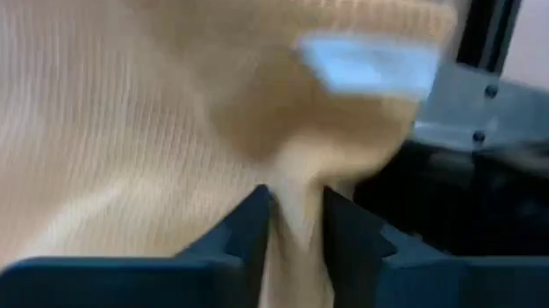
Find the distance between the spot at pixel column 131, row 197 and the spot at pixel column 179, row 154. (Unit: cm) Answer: approximately 2.7 cm
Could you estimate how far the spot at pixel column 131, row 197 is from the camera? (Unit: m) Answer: approximately 0.119 m
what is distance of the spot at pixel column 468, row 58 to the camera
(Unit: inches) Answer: approximately 8.0 in
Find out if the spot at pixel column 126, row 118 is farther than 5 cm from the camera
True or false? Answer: true
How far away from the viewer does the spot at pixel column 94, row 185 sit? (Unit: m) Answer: approximately 0.120 m
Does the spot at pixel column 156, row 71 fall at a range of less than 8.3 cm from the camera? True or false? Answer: false
